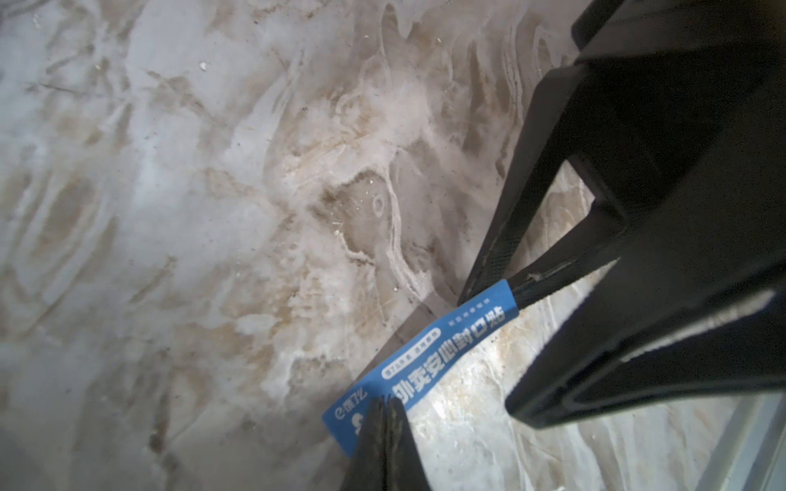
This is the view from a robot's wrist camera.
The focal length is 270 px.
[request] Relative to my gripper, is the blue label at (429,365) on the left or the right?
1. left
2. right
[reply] 2. right
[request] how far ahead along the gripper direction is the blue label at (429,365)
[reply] 0.9 centimeters.
